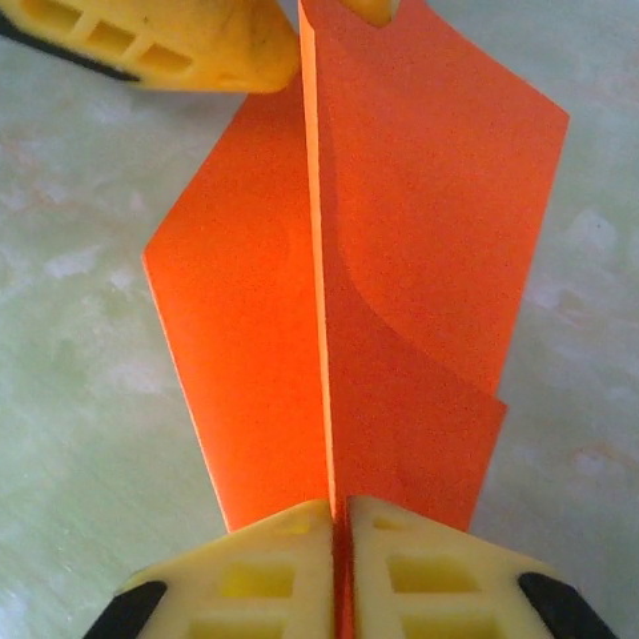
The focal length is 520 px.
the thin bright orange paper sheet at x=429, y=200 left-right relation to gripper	right
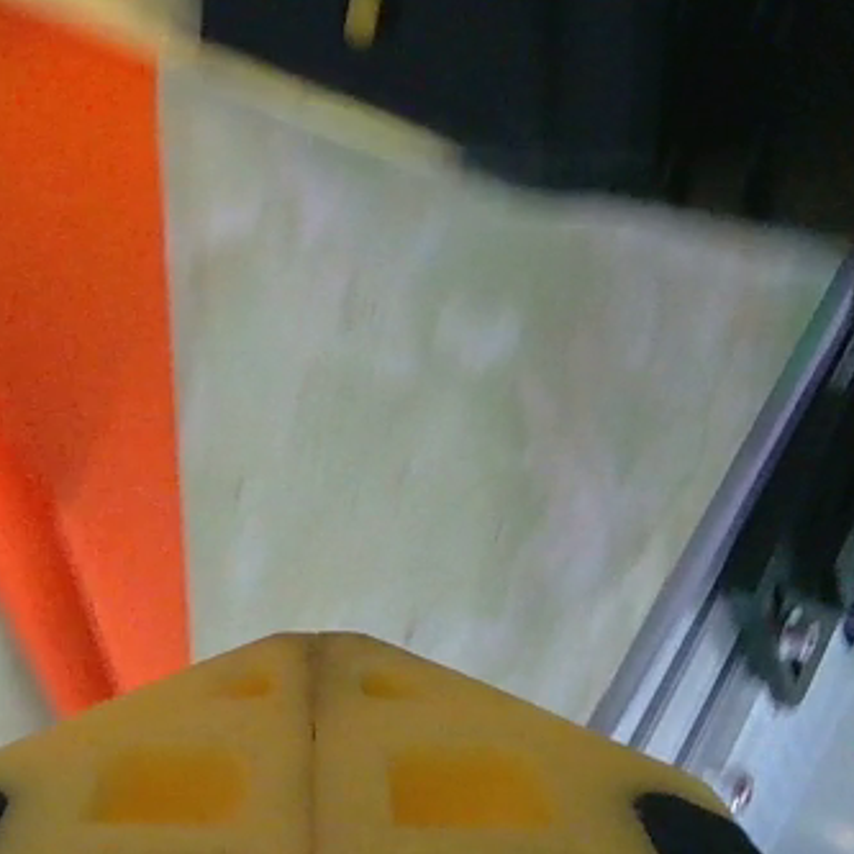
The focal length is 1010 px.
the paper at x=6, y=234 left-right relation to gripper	left
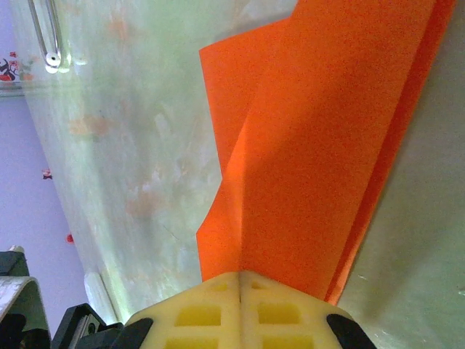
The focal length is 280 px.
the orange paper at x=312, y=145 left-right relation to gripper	right
